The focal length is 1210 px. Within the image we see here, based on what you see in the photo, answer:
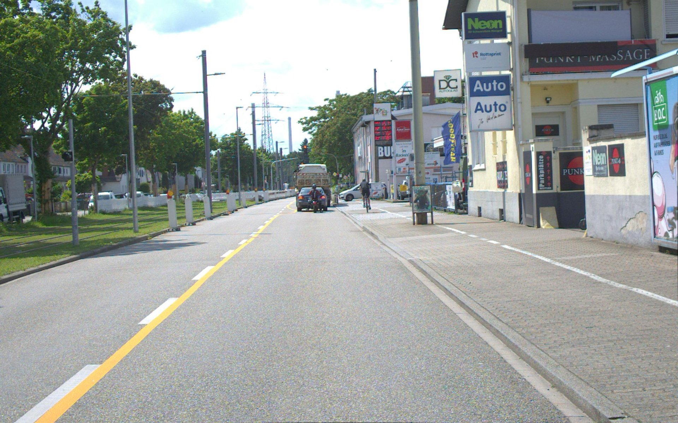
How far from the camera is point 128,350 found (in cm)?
1109

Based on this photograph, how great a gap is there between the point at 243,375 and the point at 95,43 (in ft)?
205

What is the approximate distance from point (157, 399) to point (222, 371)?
1.33m

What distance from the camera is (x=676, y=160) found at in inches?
769

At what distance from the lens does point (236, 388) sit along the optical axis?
9095 mm

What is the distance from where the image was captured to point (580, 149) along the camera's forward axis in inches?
1236

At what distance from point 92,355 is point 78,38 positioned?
60999 millimetres

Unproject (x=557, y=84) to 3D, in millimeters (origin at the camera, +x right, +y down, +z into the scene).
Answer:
(6244, -3473, 34319)

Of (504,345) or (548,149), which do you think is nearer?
(504,345)

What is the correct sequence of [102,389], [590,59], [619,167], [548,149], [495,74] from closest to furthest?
[102,389], [619,167], [548,149], [590,59], [495,74]

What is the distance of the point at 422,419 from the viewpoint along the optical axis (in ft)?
26.4

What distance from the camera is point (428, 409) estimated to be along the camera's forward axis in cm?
839

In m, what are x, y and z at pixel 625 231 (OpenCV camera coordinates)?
(5.58, 0.46, 23.39)

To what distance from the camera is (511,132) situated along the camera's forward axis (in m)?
37.0

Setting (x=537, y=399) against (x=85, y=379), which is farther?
(x=85, y=379)

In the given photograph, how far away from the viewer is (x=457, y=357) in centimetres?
1079

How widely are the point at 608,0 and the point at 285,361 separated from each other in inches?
1063

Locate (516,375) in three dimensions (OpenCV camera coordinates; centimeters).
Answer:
(147, 137, 992)

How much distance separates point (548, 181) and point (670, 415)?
2392 centimetres

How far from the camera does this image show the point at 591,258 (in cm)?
2015

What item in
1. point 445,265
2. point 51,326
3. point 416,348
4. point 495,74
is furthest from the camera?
point 495,74

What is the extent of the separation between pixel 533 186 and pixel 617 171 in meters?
9.82

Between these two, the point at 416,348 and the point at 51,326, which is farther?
the point at 51,326
